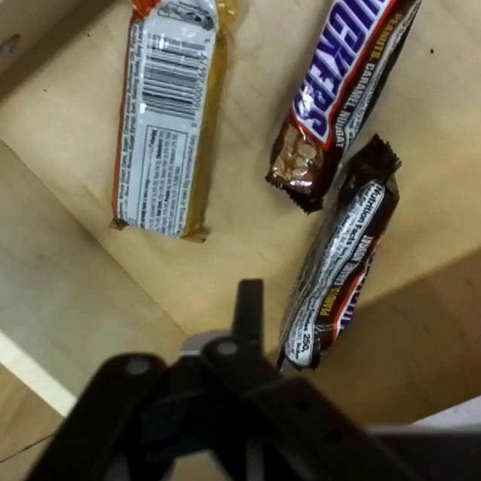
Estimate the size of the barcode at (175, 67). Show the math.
Physical span ~ 3.1 cm
Opposite edges: (167, 114), (180, 41)
Apparent span = sqrt((180 - 167)**2 + (114 - 41)**2) = 74 px
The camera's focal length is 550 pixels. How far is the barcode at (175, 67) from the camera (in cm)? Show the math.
Distance from the camera = focal length * physical span / apparent span = 550 * 3.1 / 74 = 23.0 cm
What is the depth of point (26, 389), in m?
0.590
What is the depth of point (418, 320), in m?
0.308
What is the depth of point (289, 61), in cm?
24.6
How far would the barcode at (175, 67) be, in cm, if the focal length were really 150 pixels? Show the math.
Distance from the camera = focal length * physical span / apparent span = 150 * 3.1 / 74 = 6.3 cm
